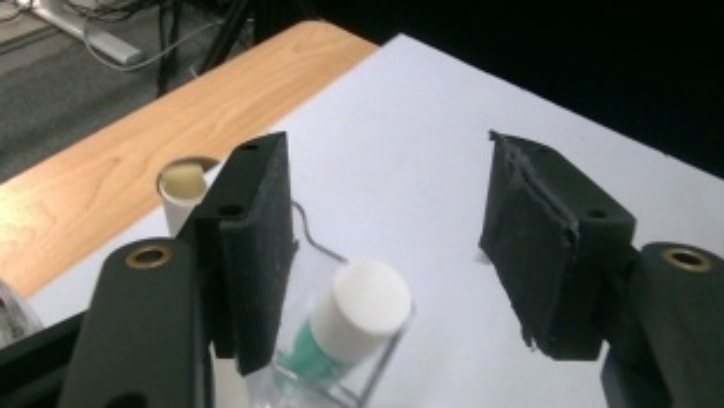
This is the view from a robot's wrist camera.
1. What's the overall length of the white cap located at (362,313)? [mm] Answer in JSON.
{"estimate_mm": 38}
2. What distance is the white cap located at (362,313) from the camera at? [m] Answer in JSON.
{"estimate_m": 0.168}
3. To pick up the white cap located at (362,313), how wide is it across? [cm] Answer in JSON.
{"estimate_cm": 2.6}
